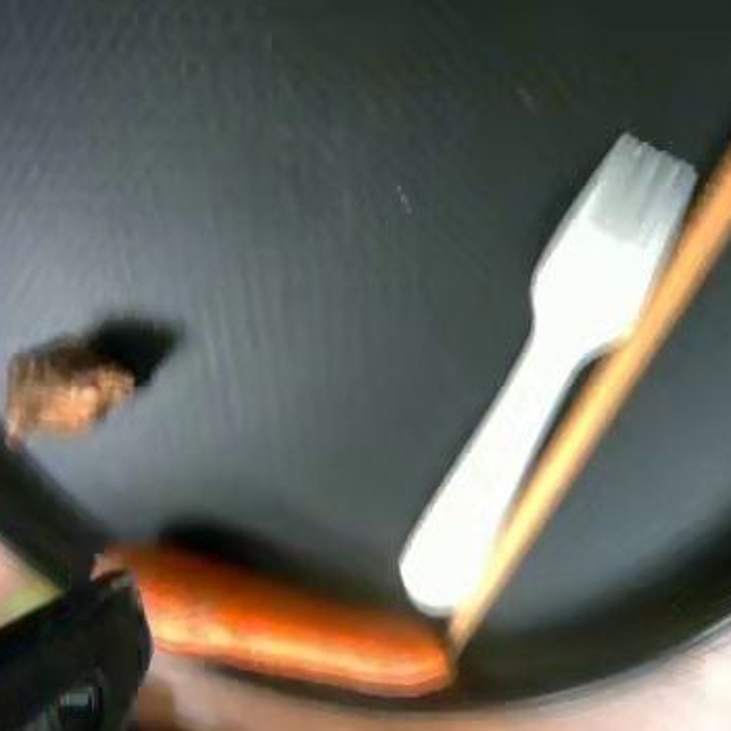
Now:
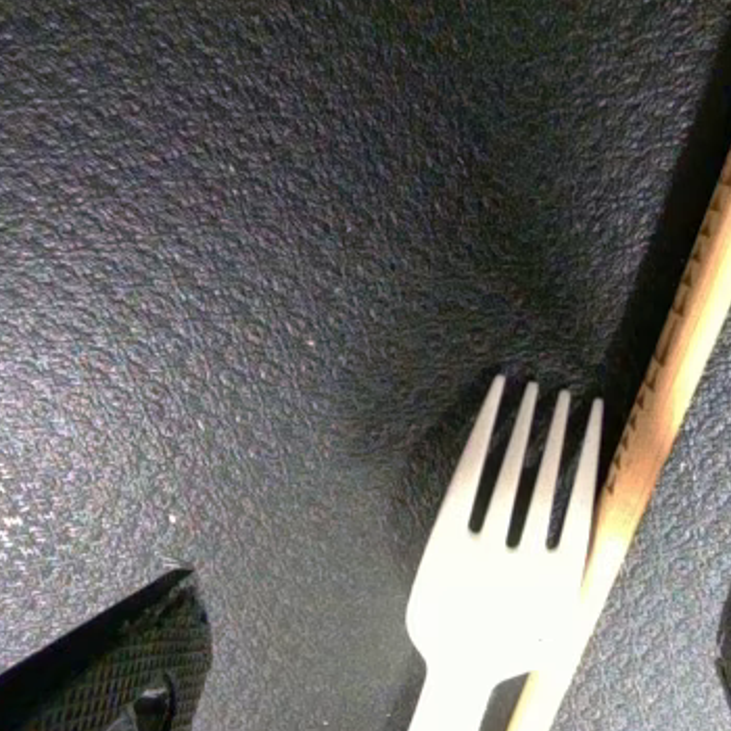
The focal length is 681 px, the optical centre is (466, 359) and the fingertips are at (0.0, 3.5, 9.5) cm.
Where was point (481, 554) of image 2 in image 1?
[601, 244]
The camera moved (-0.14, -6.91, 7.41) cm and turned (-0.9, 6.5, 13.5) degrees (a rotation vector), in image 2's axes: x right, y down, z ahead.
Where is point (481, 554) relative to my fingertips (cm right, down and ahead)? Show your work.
Same point in image 1: (601, 244)
Lens distortion: small
Corrected for the turn = (601, 244) rotated by (0.9, -6.5, -13.5) degrees = (492, 216)
Shift in y = 216 − 554 = -338 px
Pixels from centre = 216 − 359 = -143 px
Depth = (focal length × move down − pixels from centre × move ahead) ÷ shift = (681 × (-6.91) − (-143) × 7.41) ÷ (-338) = (-4705.71 − (-1059.63)) ÷ (-338) = -3646.08 ÷ (-338) = 10.8 cm
Right of the camera = (x − centre x) × depth ÷ focal length = (481 − 466) × 10.8 ÷ 681 = 0.2 cm
Down from the camera = (y − centre y) × depth ÷ focal length = (554 − 359) × 10.8 ÷ 681 = 3.1 cm
From the fingertips = (right, down, depth) − fingertips = (0.2, 3.1, 10.8) − (0.0, 3.5, 9.5) = (0.2, -0.4, 1.3) cm
Between the fingers? maybe
